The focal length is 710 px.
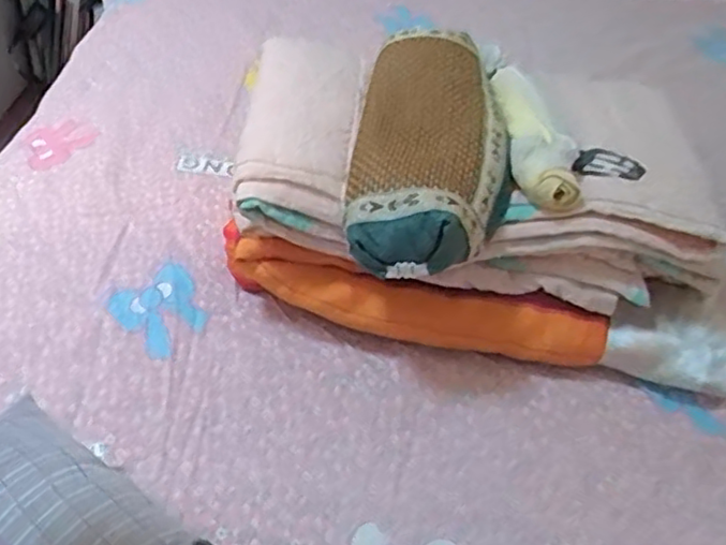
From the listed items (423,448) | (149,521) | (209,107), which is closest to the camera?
(149,521)

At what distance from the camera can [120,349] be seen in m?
0.717

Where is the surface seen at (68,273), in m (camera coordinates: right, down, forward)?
(-0.336, 0.001, 0.781)

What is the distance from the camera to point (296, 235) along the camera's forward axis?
69.1cm

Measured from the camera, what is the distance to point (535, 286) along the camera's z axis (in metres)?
0.729

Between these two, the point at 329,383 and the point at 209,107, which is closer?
the point at 329,383

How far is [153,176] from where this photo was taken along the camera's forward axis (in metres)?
0.937

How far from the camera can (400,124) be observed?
0.732 metres

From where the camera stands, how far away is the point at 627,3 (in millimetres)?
1504

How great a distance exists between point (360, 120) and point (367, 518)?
392 millimetres

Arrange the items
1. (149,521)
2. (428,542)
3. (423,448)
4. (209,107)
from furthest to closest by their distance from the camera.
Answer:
(209,107)
(423,448)
(428,542)
(149,521)

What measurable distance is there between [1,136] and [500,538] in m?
1.749

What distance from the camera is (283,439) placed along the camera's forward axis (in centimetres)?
67.6

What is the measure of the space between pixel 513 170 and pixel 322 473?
1.128 feet

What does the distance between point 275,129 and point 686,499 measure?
504mm

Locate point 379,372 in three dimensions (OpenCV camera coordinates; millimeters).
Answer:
(15, 103, 744)

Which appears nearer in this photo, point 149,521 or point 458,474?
point 149,521

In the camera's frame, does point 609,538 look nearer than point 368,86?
Yes

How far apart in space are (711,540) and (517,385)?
20.2 cm

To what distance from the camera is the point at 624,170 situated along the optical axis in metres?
0.735

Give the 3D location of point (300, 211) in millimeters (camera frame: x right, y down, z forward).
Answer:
(-60, -58, 678)

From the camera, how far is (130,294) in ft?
2.524

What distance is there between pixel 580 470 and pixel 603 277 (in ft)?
0.596
